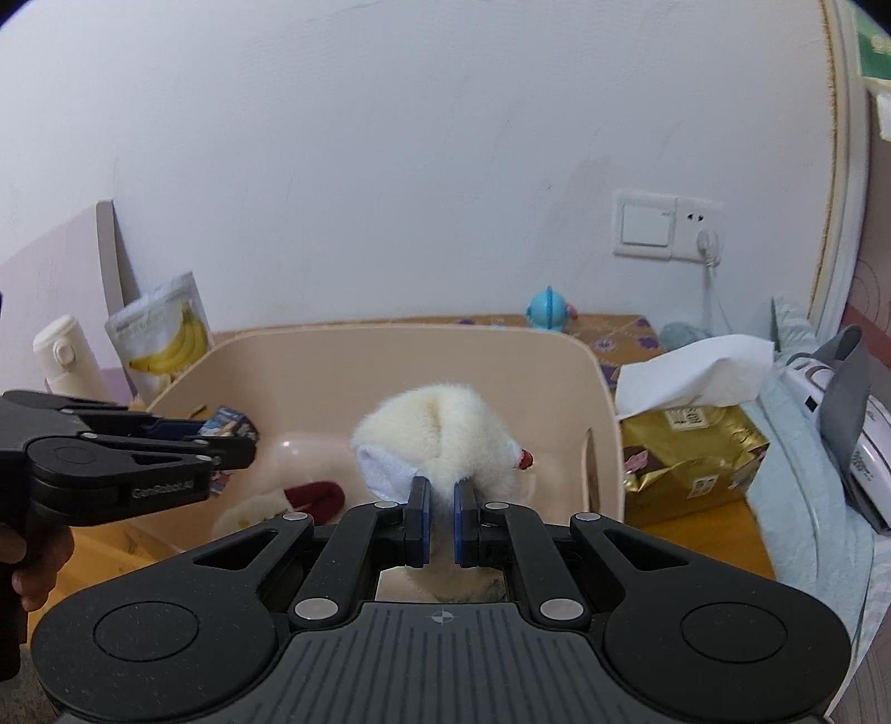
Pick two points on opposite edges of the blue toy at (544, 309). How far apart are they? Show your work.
Actual size ≈ 5.1 cm
Opposite edges: (532, 299), (566, 327)
Size in pixels = √((566 - 532)² + (327 - 299)²) = 44 px
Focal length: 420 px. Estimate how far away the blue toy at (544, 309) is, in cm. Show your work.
Depth = focal length · actual size / size in pixels = 420 · 5.1 / 44 = 48.7 cm
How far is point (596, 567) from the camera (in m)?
0.072
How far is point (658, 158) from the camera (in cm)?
41.9
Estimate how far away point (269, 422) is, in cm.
36.9
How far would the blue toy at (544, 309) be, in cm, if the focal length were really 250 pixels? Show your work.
Depth = focal length · actual size / size in pixels = 250 · 5.1 / 44 = 29.0 cm
